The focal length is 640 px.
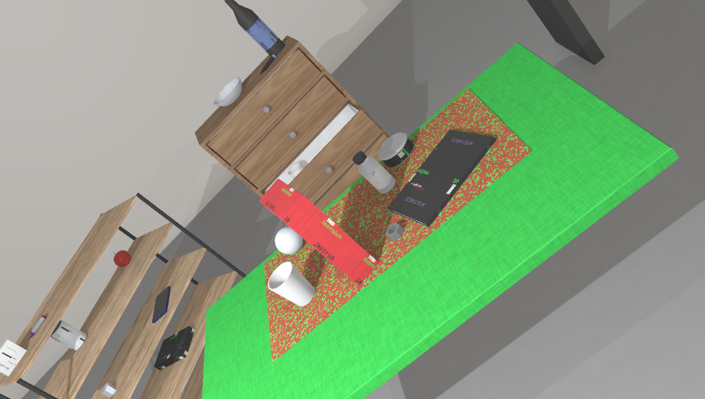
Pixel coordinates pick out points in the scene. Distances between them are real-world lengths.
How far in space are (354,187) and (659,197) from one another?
90.6cm

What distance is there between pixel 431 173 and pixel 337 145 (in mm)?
1182

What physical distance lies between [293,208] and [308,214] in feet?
0.102

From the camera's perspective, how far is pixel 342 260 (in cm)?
125.2

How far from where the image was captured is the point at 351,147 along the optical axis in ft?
8.271

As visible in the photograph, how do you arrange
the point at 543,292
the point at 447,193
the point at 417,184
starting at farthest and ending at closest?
the point at 543,292 → the point at 417,184 → the point at 447,193

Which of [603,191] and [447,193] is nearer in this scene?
[603,191]

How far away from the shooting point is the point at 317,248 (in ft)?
4.015

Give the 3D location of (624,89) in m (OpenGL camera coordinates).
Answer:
(0.943, 0.381, -2.219)

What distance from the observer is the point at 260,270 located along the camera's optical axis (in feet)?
5.335

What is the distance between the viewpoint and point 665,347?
1.526m

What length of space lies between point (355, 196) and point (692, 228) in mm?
904

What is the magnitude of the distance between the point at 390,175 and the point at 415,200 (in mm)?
136

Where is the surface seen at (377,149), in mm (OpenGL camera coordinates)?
(99, 203, -2581)

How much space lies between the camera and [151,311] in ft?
8.055

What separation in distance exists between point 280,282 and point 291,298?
52 mm

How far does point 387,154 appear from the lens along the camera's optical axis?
58.17 inches

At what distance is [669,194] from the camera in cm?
180.4

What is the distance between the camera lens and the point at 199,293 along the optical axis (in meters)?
2.683

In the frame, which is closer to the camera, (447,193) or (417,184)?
(447,193)

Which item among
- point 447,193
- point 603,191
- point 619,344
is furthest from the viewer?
point 619,344

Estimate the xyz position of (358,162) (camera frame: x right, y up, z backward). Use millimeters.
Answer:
(14, 81, -1402)

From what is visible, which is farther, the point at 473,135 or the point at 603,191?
the point at 473,135
